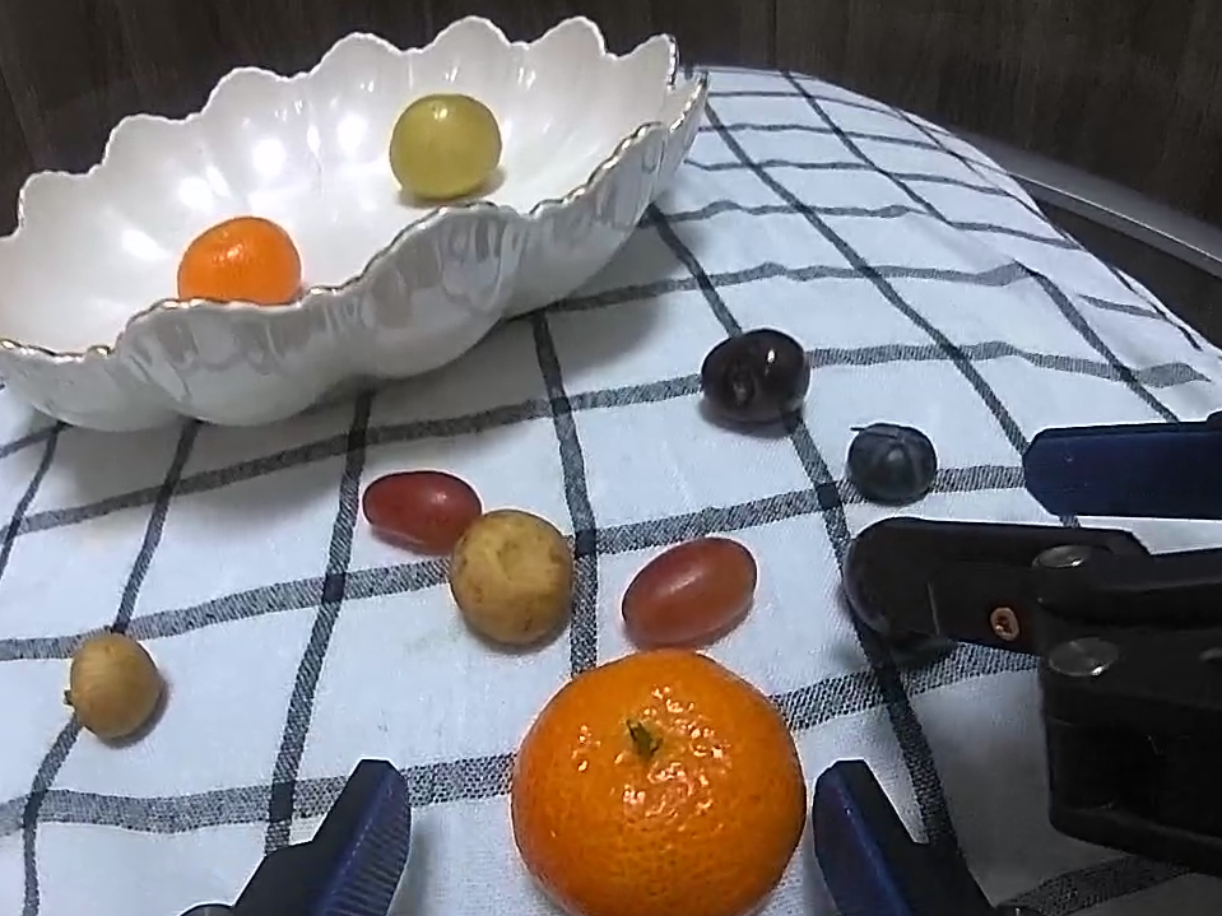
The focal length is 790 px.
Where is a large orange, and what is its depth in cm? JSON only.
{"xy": [656, 794], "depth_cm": 10.0}
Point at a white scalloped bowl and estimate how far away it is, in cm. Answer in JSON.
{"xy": [264, 342], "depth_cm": 15.6}
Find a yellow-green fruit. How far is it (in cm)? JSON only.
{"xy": [442, 145], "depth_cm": 27.2}
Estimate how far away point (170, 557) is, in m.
0.19
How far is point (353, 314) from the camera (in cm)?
16.1
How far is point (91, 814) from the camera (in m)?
0.14
